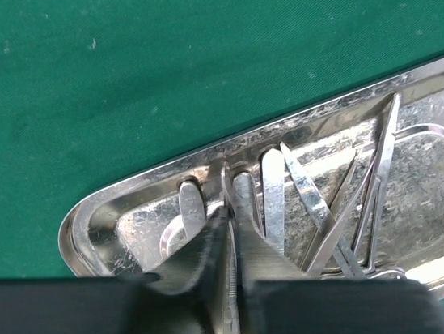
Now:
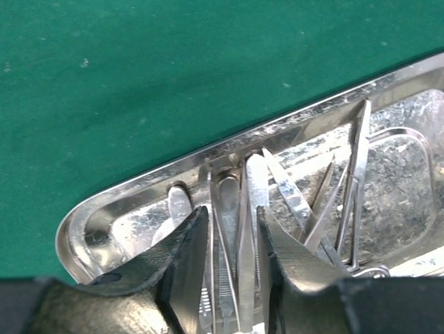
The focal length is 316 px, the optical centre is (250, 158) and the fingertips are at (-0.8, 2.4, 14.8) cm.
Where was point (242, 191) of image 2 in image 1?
[256, 188]
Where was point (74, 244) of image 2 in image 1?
[77, 240]
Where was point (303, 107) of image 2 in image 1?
[328, 99]
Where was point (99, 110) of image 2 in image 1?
[108, 97]
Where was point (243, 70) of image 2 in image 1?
[265, 58]
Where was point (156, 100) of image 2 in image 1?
[170, 87]
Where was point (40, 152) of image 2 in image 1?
[42, 142]
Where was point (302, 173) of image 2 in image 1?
[321, 170]
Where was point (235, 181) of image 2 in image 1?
[250, 178]
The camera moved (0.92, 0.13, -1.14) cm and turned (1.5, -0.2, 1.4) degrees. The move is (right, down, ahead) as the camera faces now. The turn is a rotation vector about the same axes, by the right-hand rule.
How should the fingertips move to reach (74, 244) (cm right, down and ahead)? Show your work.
In image 1: (77, 240)
Lens distortion: small
Without the rotation = (77, 240) rotated by (-1.5, 0.2, -1.4) degrees = (79, 253)
Parallax in y = 253 - 244 = 9 px, too small to triangulate
Depth: about 16.8 cm
Right of the camera = (x - centre x) * depth / focal length = (74 - 250) * 16.8 / 316 = -9.4 cm
Down from the camera = (y - centre y) * depth / focal length = (244 - 158) * 16.8 / 316 = 4.6 cm
Offset = (right, down, depth) - fingertips = (-9.4, 4.6, 16.8) - (-0.8, 2.4, 14.8) = (-8.6, 2.2, 2.0) cm
Would the fingertips close on that exact spot? no
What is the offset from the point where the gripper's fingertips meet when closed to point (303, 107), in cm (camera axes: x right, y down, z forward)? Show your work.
In image 1: (328, 99)
Lens distortion: small
Without the rotation = (328, 99) rotated by (-1.5, 0.2, -1.4) degrees = (327, 106)
Parallax in x = 327 - 303 = 24 px
Pixels from centre = 327 - 250 = 77 px
Depth = (focal length * move right - pixels from centre * move ahead) / parallax = (316 * 0.92 - 77 * (-1.14)) / 24 = (290.72 - (-87.78)) / 24 = 378.5 / 24 = 15.8 cm
Right of the camera = (x - centre x) * depth / focal length = (303 - 250) * 15.8 / 316 = 2.7 cm
Down from the camera = (y - centre y) * depth / focal length = (107 - 158) * 15.8 / 316 = -2.6 cm
Offset = (right, down, depth) - fingertips = (2.7, -2.6, 15.8) - (-0.8, 2.4, 14.8) = (3.5, -5.0, 1.0) cm
Would the fingertips close on that exact spot? no
